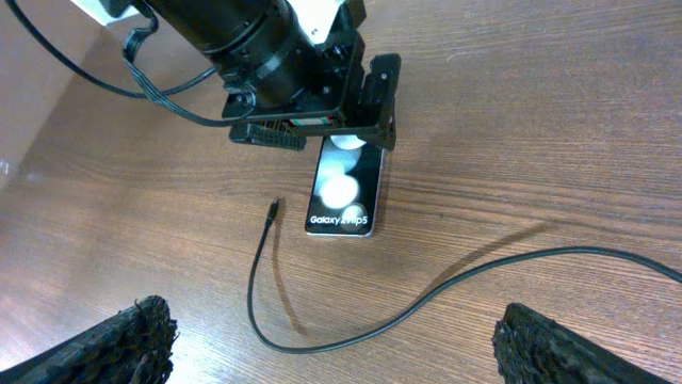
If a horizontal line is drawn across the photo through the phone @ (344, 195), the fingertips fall below it.
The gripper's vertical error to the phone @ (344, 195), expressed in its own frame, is 0.07 metres down.
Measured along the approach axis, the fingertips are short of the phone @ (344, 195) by 0.22 metres.
